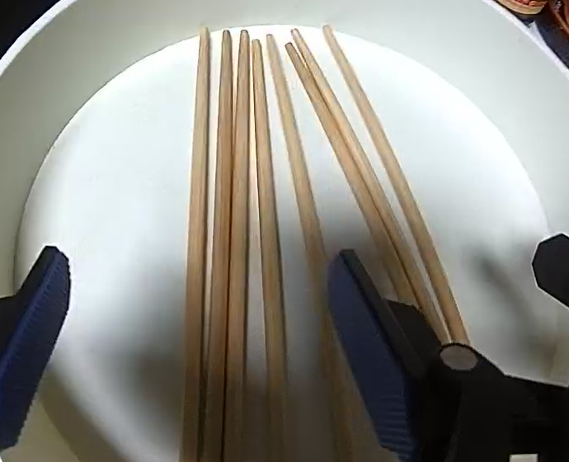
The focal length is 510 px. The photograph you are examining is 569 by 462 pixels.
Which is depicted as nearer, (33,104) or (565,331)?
(33,104)

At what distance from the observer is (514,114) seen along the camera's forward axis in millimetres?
250

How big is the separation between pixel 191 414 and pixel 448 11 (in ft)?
0.73

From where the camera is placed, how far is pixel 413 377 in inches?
3.22

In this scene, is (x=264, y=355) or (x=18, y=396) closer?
(x=18, y=396)

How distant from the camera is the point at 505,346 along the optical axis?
8.76 inches

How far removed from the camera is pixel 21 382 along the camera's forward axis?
0.08 m

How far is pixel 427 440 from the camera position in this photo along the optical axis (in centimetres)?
7.5

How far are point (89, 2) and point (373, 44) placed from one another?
0.518 ft

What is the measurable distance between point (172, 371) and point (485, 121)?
0.677 ft

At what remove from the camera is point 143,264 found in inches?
7.93

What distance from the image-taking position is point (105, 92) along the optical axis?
0.22 meters

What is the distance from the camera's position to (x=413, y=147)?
0.25 m

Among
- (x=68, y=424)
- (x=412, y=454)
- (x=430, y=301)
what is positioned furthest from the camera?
(x=430, y=301)

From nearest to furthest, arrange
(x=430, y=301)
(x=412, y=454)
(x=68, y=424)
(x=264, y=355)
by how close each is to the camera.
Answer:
(x=412, y=454)
(x=68, y=424)
(x=264, y=355)
(x=430, y=301)

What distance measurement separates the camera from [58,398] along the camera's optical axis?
174 mm

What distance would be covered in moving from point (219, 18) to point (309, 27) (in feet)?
0.17

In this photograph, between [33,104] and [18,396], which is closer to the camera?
[18,396]

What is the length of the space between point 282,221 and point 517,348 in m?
0.13

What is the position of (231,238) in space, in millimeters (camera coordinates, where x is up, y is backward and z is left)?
(-3, -211, 22)

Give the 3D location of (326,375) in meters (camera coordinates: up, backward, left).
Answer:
(-0.059, -0.200, -0.018)

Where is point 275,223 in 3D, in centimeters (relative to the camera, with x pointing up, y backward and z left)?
(0.3, -21.7, 0.4)

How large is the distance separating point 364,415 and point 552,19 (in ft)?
1.04
